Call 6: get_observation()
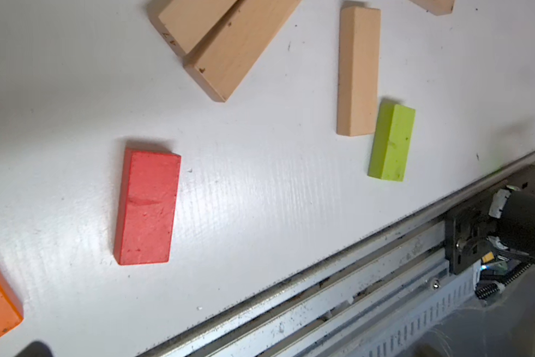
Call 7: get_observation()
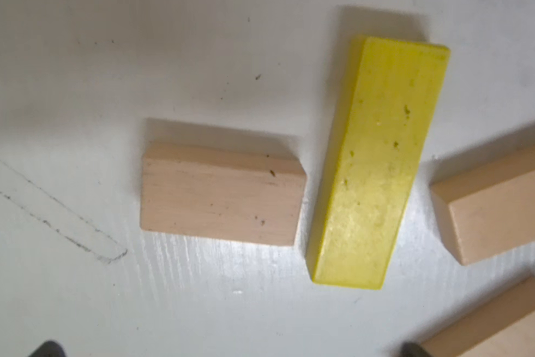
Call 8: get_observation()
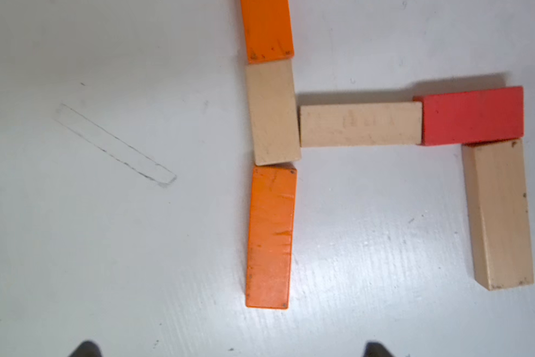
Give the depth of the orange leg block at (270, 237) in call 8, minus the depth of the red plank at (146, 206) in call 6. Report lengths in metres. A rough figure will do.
0.03
